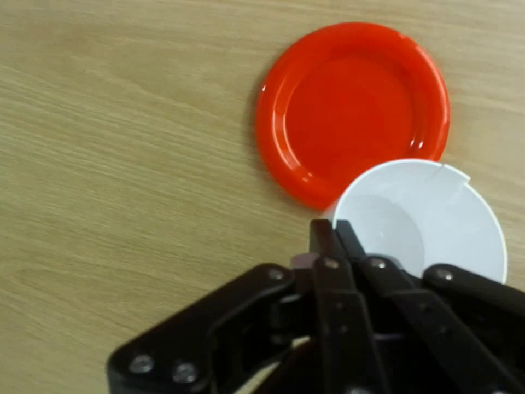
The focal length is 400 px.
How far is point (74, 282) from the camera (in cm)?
34.8
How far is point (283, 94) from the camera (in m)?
0.297
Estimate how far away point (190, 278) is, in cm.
33.1
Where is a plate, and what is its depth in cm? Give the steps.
Location: (349, 110)
Edge pixels: (257, 148), (437, 69)
Span in pixels = sqrt((437 - 257)^2 + (148 - 69)^2) = 197 px
True span ≈ 13.7 cm
Distance = focal length * true span / span in pixels = 400 * 13.7 / 197 = 27.8 cm
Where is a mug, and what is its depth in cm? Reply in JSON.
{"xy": [449, 224], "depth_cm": 19.4}
